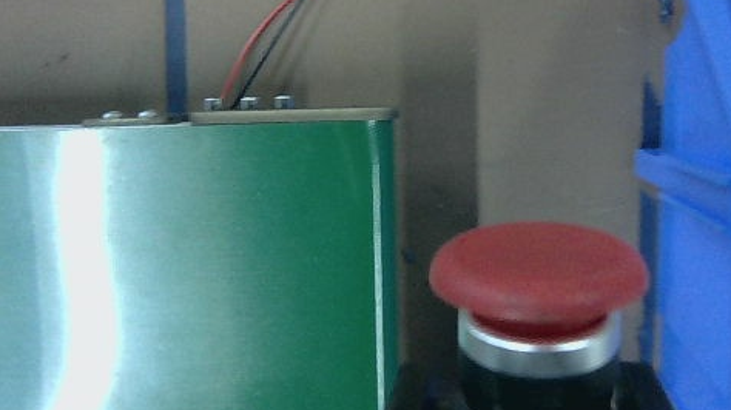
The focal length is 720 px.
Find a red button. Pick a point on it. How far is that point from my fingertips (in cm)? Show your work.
Where the fingertips would meet: pixel (523, 406), depth ≈ 16.0 cm
Red button: pixel (534, 279), depth ≈ 13.8 cm
Forward = object depth − fingertip depth = 13.8 − 16.0 = -2.2 cm
Right of the fingertips ≈ 0.1 cm
Down from the fingertips ≈ -3.2 cm
Total distance = √(forward² + right² + down²) = √((-2.2)² + 0.1² + (-3.2)²) = 3.9 cm
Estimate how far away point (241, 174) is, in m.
0.295
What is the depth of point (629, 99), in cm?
36.6
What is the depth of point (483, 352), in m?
0.137
